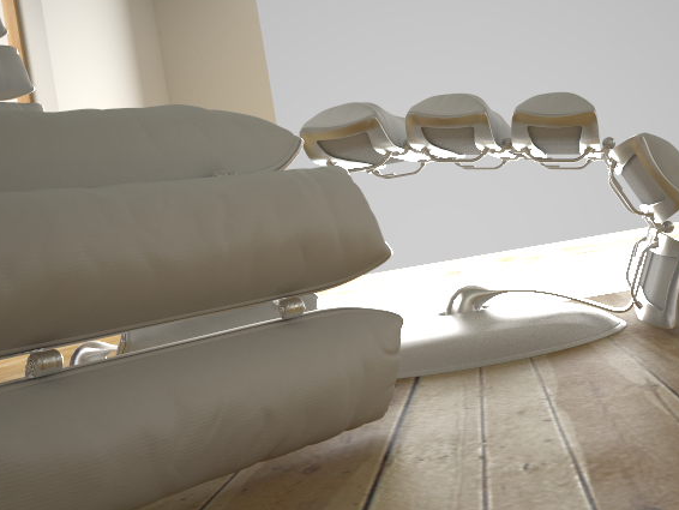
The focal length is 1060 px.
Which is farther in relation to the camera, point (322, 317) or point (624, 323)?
point (624, 323)

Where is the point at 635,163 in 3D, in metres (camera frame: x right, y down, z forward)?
(0.43, -0.13, 1.53)

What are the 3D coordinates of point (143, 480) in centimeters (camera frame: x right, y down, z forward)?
(-16, 19, 91)

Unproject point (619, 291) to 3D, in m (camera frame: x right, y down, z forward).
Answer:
(0.66, 0.09, 2.46)

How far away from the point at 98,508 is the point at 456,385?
65cm

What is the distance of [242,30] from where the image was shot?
7.67 metres

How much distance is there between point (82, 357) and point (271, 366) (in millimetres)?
1227

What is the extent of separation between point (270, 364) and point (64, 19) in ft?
17.4

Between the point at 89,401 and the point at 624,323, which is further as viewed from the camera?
the point at 624,323

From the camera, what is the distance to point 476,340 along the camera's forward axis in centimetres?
163

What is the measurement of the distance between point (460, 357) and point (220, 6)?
647 centimetres

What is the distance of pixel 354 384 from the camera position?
109cm

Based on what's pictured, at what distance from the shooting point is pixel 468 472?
0.92m

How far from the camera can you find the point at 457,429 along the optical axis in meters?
1.12

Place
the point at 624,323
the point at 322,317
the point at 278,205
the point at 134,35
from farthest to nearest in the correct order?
the point at 134,35 > the point at 624,323 > the point at 322,317 > the point at 278,205

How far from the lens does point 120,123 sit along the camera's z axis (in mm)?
1091

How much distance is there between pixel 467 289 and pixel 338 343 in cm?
76

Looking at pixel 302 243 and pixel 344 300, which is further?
pixel 344 300

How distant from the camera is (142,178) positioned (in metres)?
1.09

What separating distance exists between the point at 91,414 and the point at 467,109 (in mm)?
853

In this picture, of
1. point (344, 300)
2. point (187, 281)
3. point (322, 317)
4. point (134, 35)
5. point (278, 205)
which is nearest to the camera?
point (187, 281)

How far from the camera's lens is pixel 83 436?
864 millimetres

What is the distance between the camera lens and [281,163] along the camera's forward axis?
1229mm
